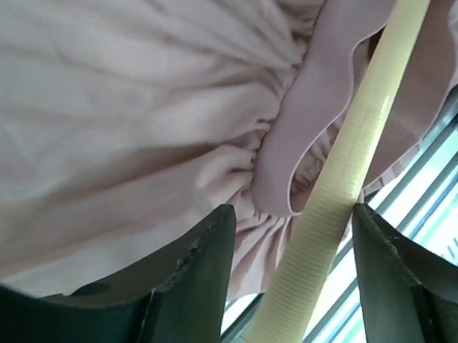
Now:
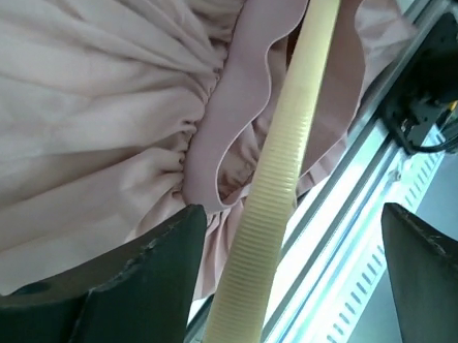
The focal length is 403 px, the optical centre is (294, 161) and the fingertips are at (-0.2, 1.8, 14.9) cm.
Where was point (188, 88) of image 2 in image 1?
[264, 83]
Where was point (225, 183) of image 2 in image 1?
[294, 180]
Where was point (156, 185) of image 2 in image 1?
[228, 183]
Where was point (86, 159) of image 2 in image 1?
[162, 154]
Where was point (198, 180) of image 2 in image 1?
[268, 180]
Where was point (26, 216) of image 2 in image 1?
[104, 206]
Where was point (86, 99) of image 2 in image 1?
[164, 93]
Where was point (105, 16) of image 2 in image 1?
[187, 7]
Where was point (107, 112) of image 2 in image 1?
[183, 106]
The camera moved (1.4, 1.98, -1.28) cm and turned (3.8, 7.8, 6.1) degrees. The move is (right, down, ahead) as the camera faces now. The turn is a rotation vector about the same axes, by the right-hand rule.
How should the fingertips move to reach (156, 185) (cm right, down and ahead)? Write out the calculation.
In image 1: (228, 183)
Lens distortion: small
With the camera's turn undone = (228, 183) rotated by (-3.8, -7.8, -6.1) degrees = (174, 221)
Shift in y = 221 − 185 = 36 px
Pixels from centre = 221 − 161 = 60 px
Depth = (focal length × move down − pixels from centre × move ahead) ÷ shift = (403 × 1.98 − 60 × (-1.28)) ÷ 36 = (797.94 − (-76.8)) ÷ 36 = 874.74 ÷ 36 = 24.3 cm
Right of the camera = (x − centre x) × depth ÷ focal length = (156 − 294) × 24.3 ÷ 403 = -8.3 cm
Down from the camera = (y − centre y) × depth ÷ focal length = (185 − 161) × 24.3 ÷ 403 = 1.4 cm
Offset = (right, down, depth) − fingertips = (-8.3, 1.4, 24.3) − (-0.2, 1.8, 14.9) = (-8.1, -0.4, 9.4) cm
Between the fingers? no
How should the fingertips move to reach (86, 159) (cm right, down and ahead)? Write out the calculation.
In image 1: (162, 154)
Lens distortion: small
With the camera's turn undone = (162, 154) rotated by (-3.8, -7.8, -6.1) degrees = (99, 199)
Shift in y = 199 − 159 = 40 px
Pixels from centre = 199 − 161 = 38 px
Depth = (focal length × move down − pixels from centre × move ahead) ÷ shift = (403 × 1.98 − 38 × (-1.28)) ÷ 40 = (797.94 − (-48.64)) ÷ 40 = 846.58 ÷ 40 = 21.2 cm
Right of the camera = (x − centre x) × depth ÷ focal length = (86 − 294) × 21.2 ÷ 403 = -10.9 cm
Down from the camera = (y − centre y) × depth ÷ focal length = (159 − 161) × 21.2 ÷ 403 = -0.1 cm
Offset = (right, down, depth) − fingertips = (-10.9, -0.1, 21.2) − (-0.2, 1.8, 14.9) = (-10.7, -1.9, 6.3) cm
Between the fingers? no
